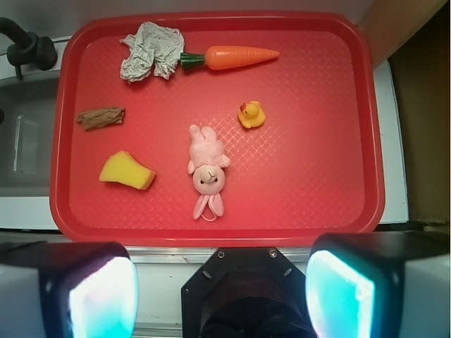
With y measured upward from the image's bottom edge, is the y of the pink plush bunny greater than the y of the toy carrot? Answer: no
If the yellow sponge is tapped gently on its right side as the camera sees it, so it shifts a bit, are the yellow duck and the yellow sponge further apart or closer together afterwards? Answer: further apart
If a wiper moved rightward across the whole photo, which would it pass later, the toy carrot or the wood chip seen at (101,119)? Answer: the toy carrot
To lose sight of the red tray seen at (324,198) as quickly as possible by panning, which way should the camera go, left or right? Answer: left
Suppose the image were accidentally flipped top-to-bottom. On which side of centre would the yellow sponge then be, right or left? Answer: left
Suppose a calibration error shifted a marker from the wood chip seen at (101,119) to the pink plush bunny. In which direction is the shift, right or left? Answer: right
